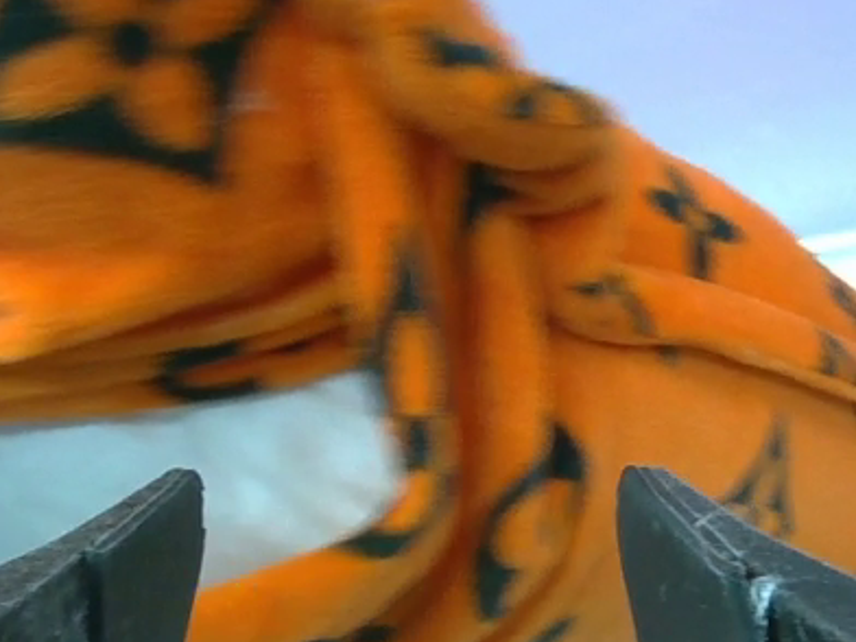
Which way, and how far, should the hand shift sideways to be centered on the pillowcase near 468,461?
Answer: 0.013 m right, roughly.
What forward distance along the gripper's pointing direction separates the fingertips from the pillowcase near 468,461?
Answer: Looks like 0.047 m.
